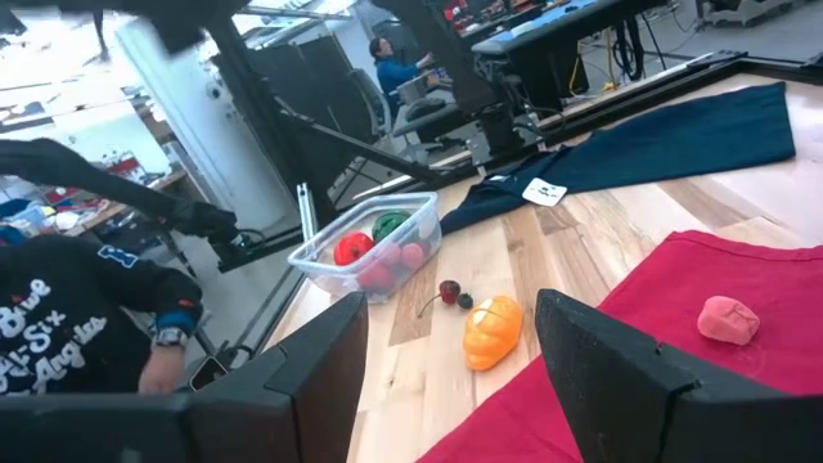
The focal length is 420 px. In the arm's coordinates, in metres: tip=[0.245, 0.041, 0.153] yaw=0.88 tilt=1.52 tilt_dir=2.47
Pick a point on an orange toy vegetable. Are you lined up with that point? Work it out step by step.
Orange toy vegetable: pixel (495, 317)
Going straight down, the gripper lands: below the picture
Error right in the picture ≈ 0.002 m
Error up in the picture ≈ 0.184 m
Picture right, in the arm's axes = (cos(yaw), sin(yaw)) = (cos(0.88), sin(0.88)) = (0.637, 0.771)
Picture up, in the arm's axes = (-sin(yaw), cos(yaw)) = (-0.771, 0.637)
Move = error right · picture right + error up · picture up = 0.002 · (0.637, 0.771) + 0.184 · (-0.771, 0.637) = (-0.141, 0.119) m
Goal = tip + move = (0.245, 0.041) + (-0.141, 0.119) = (0.104, 0.160) m
Length of the move = √((-0.141)² + 0.119²) = 0.185 m
Lined up (within 0.02 m)? 0.185 ≥ 0.02, so no
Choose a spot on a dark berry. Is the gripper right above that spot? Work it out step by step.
Dark berry: pixel (450, 287)
Going straight down, the gripper lands: below the picture
Error right in the picture ≈ -0.034 m
Error up in the picture ≈ 0.275 m
Picture right, in the arm's axes = (cos(yaw), sin(yaw)) = (cos(0.88), sin(0.88)) = (0.637, 0.771)
Picture up, in the arm's axes = (-sin(yaw), cos(yaw)) = (-0.771, 0.637)
Move = error right · picture right + error up · picture up = -0.034 · (0.637, 0.771) + 0.275 · (-0.771, 0.637) = (-0.234, 0.149) m
Goal = tip + move = (0.245, 0.041) + (-0.234, 0.149) = (0.011, 0.190) m
Length of the move = √((-0.234)² + 0.149²) = 0.277 m
Lined up (within 0.02 m)? 0.277 ≥ 0.02, so no
